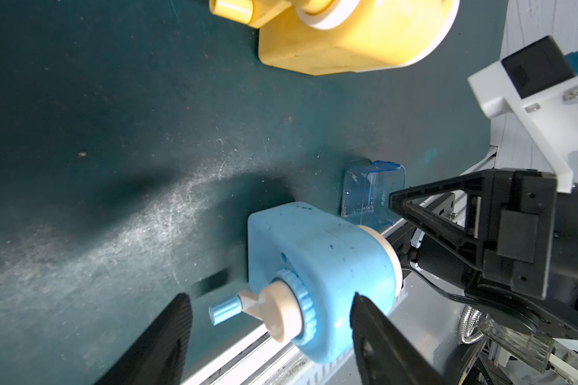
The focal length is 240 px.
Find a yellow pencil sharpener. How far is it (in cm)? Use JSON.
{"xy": [341, 15], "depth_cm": 9.4}
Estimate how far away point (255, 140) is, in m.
0.16
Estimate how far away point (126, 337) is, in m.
0.14
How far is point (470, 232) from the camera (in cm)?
18.4
